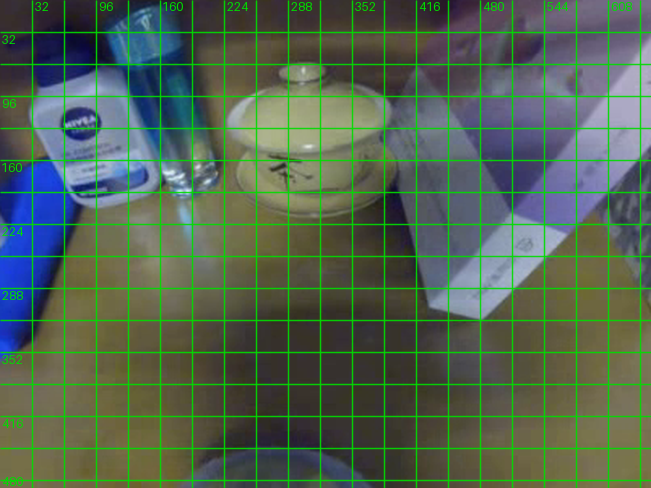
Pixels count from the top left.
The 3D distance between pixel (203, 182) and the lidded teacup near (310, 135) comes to 0.098 meters.
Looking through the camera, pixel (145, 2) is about 0.244 meters away.
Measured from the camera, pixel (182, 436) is 0.188 meters away.
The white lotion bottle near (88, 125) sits 0.262 meters from the camera.
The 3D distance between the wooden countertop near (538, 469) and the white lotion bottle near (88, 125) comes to 0.287 meters.
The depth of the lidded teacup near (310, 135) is 0.242 meters.
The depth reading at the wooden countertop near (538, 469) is 0.168 meters.
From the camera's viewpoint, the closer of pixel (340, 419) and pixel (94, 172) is pixel (340, 419).
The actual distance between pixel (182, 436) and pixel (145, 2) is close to 0.253 meters.
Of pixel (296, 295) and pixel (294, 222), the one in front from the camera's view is pixel (296, 295).
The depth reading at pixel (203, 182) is 0.313 meters.
